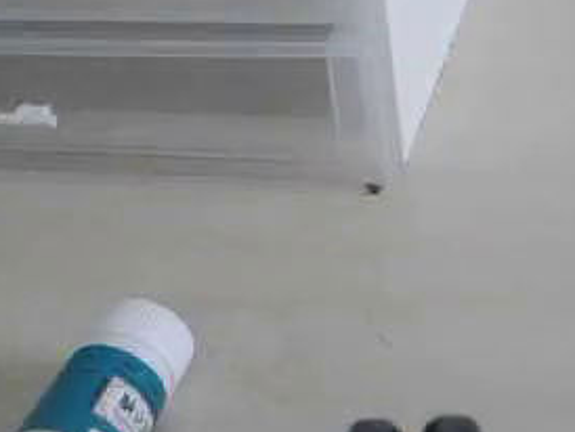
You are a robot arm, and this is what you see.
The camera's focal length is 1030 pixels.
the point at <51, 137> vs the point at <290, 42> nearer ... the point at <290, 42>
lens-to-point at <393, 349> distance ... 38.6 cm
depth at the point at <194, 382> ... 39.2 cm
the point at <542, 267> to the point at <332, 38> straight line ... 13.7 cm
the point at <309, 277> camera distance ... 43.0 cm
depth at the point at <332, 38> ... 45.4 cm
